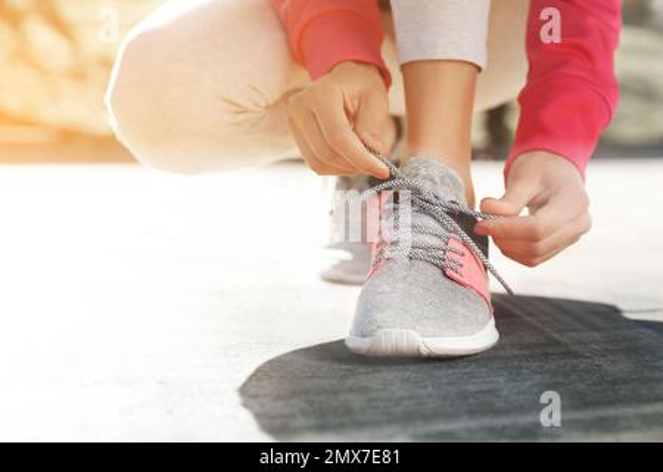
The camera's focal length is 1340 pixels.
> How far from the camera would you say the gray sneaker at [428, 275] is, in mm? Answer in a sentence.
Along the camera's viewing axis, the gray sneaker at [428, 275] is 867 mm out.
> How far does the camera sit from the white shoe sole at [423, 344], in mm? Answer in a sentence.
The distance from the camera to the white shoe sole at [423, 344] is 840 mm.
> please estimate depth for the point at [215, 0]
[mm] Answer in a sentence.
The camera's distance to the point at [215, 0] comes out to 1117 mm.
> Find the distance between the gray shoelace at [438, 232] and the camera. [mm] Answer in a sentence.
From the viewpoint of this photo, the gray shoelace at [438, 232] is 884 mm away.
